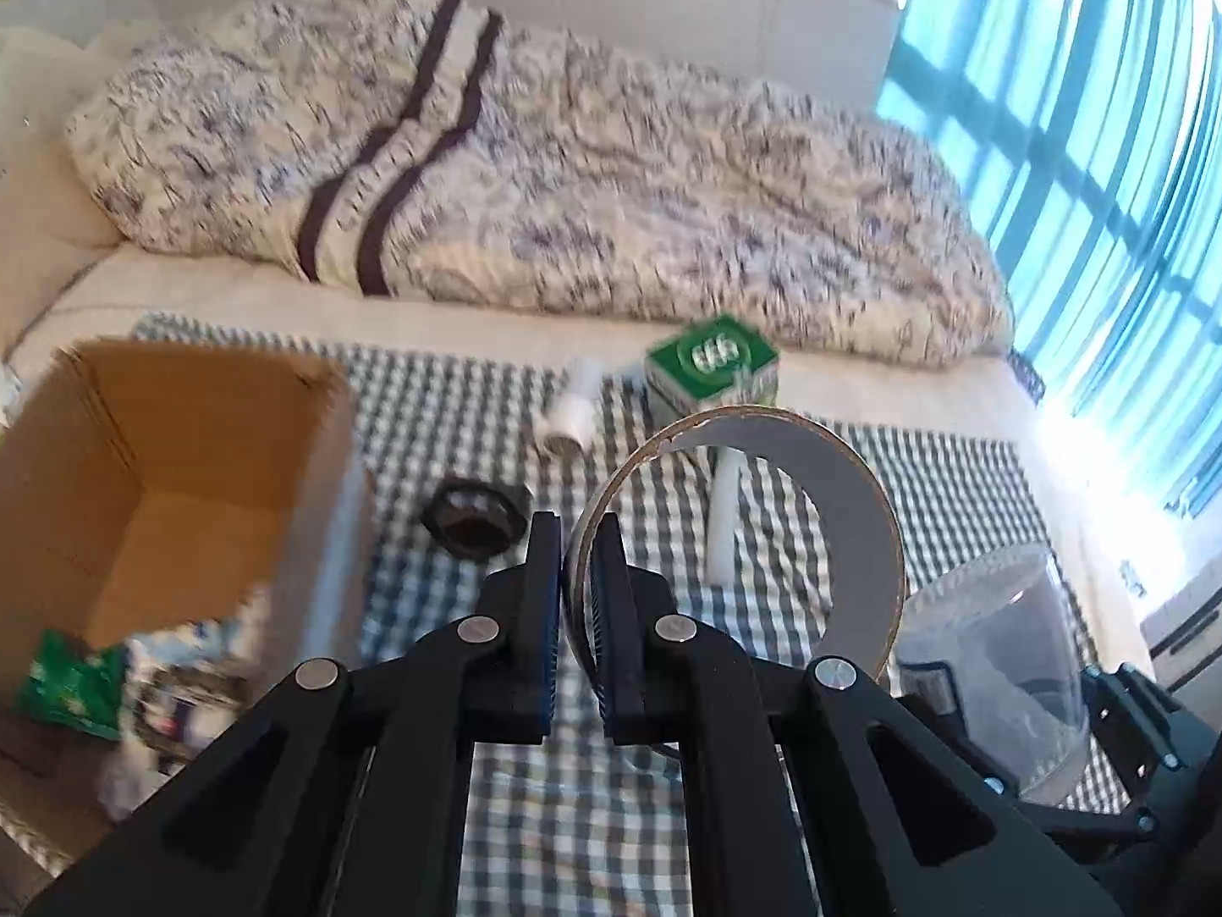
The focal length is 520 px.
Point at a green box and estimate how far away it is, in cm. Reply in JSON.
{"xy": [720, 361], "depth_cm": 40.4}
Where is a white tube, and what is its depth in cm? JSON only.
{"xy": [720, 563], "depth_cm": 36.0}
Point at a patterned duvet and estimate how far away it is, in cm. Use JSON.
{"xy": [368, 139], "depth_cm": 64.9}
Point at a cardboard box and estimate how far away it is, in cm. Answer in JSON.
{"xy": [161, 479], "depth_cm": 30.8}
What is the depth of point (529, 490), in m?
0.386
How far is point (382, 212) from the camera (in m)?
0.565
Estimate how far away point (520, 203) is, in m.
0.614
